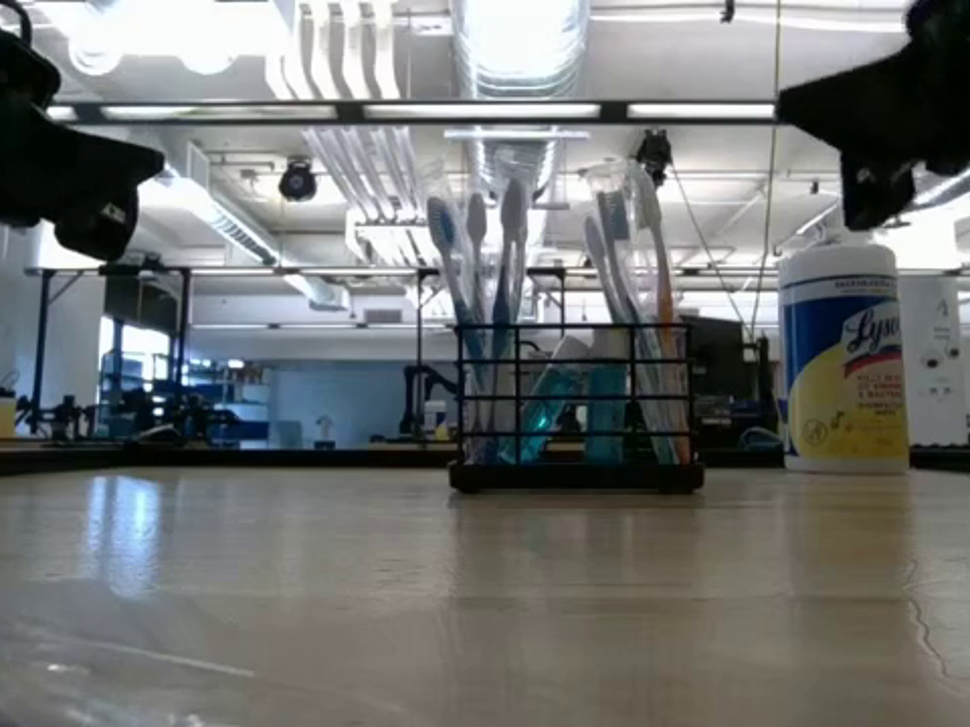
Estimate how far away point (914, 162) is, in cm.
37.1
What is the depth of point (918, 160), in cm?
36.7
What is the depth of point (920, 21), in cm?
37.7
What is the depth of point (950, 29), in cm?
35.9
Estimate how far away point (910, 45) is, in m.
0.33
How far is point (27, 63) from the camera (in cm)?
40.5
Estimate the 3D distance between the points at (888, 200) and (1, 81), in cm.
53.5
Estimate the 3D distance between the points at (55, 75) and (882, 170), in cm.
50.6
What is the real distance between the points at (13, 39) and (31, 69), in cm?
2.2
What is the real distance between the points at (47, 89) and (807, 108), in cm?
45.9
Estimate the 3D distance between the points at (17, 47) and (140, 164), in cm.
11.0
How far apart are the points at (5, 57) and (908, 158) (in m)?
0.53
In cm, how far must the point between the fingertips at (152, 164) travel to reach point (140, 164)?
0.7
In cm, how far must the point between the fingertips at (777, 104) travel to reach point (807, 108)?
1.7
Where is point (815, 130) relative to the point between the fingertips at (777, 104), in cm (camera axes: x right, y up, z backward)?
2.0, -1.5, 0.1
